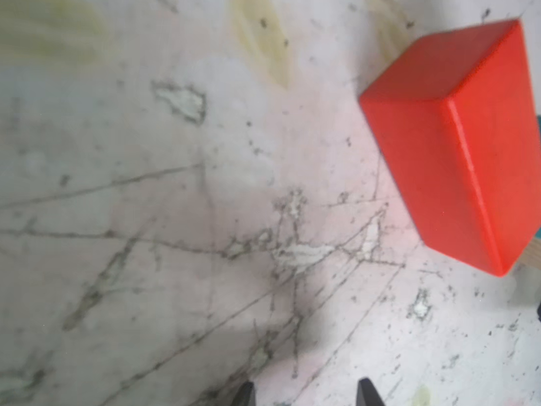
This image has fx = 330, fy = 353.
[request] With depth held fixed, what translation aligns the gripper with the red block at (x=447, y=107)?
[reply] Right: 29 mm, up: 75 mm
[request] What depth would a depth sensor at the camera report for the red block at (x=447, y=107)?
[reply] 70 mm
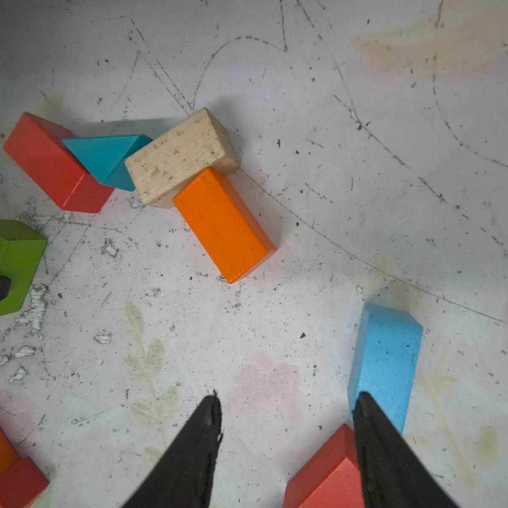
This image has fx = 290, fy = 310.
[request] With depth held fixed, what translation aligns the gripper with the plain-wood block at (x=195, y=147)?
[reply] Left: 53 mm, up: 63 mm
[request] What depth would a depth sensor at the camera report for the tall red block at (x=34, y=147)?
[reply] 183 mm
